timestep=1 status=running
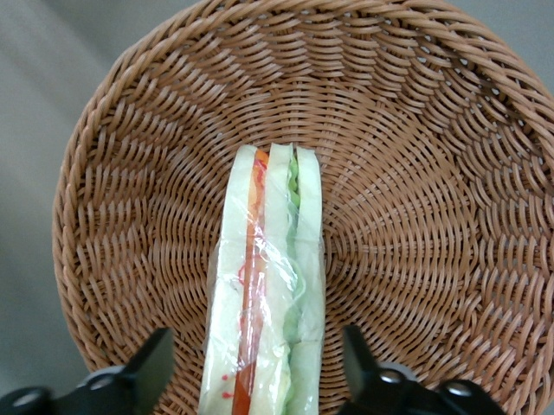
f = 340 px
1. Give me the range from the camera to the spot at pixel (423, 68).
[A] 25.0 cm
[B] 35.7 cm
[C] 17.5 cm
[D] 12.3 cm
[C]
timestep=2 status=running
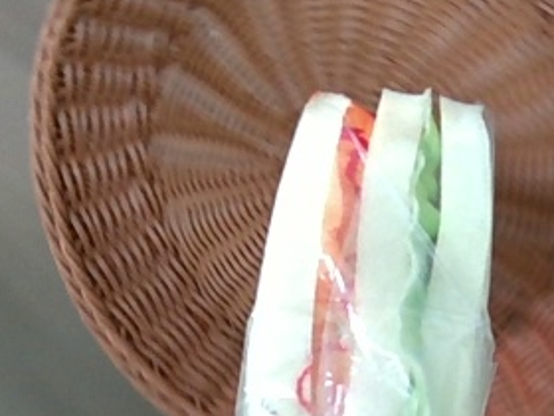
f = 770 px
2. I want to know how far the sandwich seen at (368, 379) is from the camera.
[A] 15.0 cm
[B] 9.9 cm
[A]
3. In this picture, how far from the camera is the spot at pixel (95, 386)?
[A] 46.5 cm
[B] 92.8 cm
[A]
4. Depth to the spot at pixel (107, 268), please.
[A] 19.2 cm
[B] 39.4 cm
[B]
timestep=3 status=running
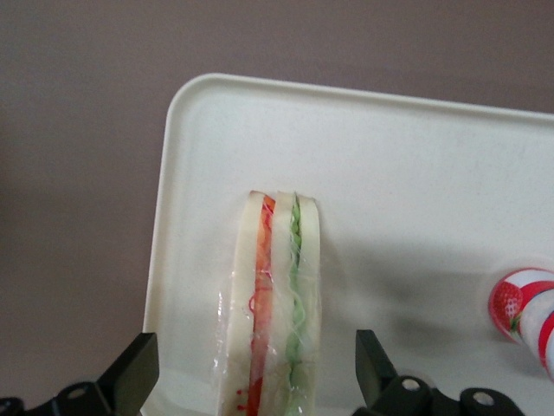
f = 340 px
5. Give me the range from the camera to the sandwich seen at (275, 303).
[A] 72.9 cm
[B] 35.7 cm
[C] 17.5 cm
[C]
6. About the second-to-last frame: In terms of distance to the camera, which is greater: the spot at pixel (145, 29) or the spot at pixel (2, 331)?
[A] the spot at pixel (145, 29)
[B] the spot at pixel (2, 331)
[B]
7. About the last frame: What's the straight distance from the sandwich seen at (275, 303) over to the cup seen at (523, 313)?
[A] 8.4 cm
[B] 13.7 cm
[B]
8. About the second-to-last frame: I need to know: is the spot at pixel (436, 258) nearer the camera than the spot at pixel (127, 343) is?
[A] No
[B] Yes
[B]
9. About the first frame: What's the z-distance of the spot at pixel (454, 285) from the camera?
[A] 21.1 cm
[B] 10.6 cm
[A]
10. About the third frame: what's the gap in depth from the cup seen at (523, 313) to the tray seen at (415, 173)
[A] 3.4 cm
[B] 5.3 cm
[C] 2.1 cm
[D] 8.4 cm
[A]
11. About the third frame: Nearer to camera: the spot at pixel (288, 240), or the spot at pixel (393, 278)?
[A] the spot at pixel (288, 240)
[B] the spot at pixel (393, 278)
[A]
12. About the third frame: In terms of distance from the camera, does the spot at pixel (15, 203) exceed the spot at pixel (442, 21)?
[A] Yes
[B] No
[A]
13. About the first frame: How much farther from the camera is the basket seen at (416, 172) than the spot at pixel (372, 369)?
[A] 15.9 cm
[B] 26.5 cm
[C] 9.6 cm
[C]
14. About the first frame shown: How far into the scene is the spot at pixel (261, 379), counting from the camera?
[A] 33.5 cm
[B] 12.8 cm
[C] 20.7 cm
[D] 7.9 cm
[B]
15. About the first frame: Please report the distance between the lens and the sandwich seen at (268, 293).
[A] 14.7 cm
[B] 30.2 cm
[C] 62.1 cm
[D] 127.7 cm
[A]
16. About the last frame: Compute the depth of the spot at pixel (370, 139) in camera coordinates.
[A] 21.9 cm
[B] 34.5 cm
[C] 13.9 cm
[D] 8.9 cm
[A]
